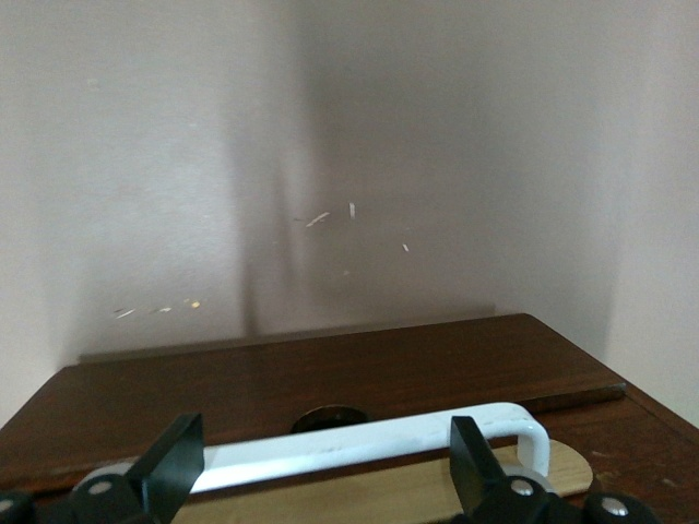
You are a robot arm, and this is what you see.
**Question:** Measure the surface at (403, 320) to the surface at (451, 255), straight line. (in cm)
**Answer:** 6.0 cm.

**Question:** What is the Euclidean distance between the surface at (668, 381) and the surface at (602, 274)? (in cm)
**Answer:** 13.8 cm.

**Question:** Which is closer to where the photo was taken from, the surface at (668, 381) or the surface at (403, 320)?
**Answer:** The surface at (403, 320).

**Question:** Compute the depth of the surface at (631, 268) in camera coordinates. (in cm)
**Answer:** 34.3 cm.

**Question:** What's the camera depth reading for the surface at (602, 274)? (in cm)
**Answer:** 34.0 cm.

